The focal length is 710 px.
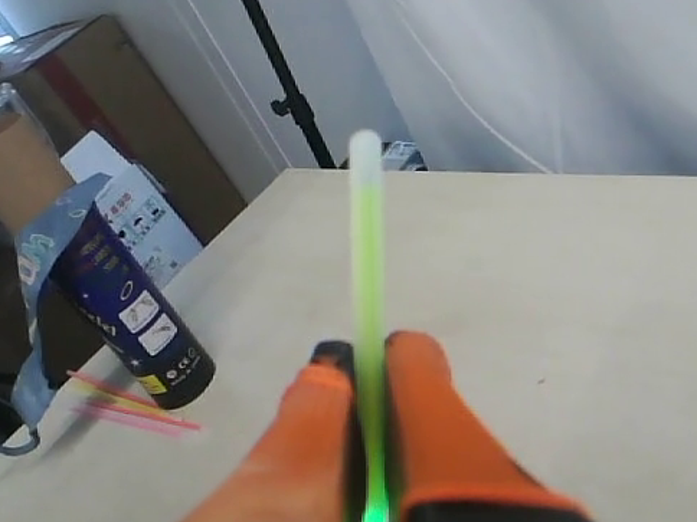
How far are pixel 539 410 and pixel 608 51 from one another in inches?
13.71

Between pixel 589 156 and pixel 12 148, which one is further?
pixel 589 156

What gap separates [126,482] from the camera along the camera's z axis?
0.588 m

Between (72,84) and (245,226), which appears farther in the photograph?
(72,84)

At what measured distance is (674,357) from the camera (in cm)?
47.4

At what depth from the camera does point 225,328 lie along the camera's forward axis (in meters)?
0.693

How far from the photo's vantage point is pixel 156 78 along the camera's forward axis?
189.5cm

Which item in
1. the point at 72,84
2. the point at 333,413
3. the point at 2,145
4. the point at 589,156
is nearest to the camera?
the point at 333,413

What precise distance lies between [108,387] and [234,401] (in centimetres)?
15.6

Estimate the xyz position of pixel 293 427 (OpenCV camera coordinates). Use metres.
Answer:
(-0.007, 0.020, 0.090)

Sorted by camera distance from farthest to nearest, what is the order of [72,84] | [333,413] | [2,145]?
[72,84]
[2,145]
[333,413]

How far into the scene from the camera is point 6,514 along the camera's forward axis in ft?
2.027

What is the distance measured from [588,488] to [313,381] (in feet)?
1.241

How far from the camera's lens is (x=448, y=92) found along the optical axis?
2.588 ft

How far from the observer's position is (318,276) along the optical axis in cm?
69.8

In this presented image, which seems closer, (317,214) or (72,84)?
(317,214)

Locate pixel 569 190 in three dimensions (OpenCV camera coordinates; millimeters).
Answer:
(203, -65, 646)

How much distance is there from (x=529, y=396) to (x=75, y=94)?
61.53 inches

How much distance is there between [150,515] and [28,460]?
0.572 feet

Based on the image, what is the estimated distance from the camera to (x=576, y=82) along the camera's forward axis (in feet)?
2.250

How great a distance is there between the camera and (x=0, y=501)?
0.633 meters

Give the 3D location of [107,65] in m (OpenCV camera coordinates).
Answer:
(-0.615, -0.500, 1.797)

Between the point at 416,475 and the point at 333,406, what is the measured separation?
0.062 feet
